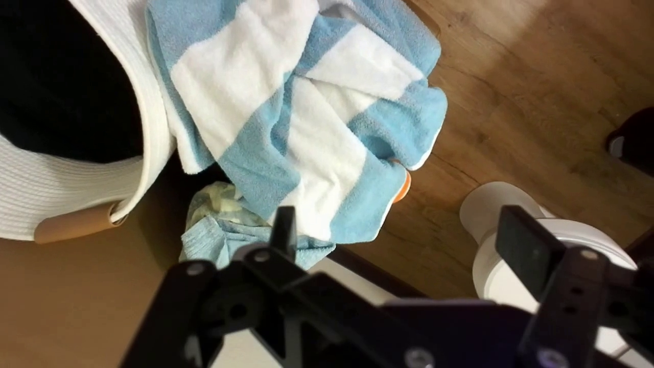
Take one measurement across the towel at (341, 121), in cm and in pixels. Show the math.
Actual size ≈ 35.5 cm
Opposite edges: (168, 121), (442, 121)
Size in pixels = 442 - 168 = 274 px
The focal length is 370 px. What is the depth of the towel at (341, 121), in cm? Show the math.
Depth = focal length · actual size / size in pixels = 370 · 35.5 / 274 = 47.9 cm
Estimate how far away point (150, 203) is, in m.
0.68
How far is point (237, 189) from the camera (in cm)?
55.3
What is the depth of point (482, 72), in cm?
117.9
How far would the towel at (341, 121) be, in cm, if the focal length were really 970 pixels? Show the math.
Depth = focal length · actual size / size in pixels = 970 · 35.5 / 274 = 125.7 cm
